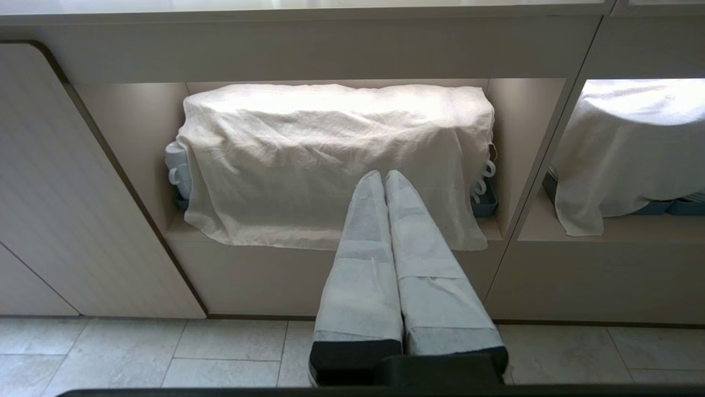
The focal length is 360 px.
Q1. What's the distance from my viewpoint to the spot at <452, 38>? Roughly is fine. Answer in a sentence.
A1. I'd estimate 52 centimetres.

Q2. Am I right that the white cloth at <336, 149> is closer to the camera than the spot at <687, 59>, or not? (yes/no)
A2. No.

Q3. I want to know how far the spot at <455, 214> is from the camera. Roughly is fine. Answer in a sentence.
A3. It's 81 centimetres away.

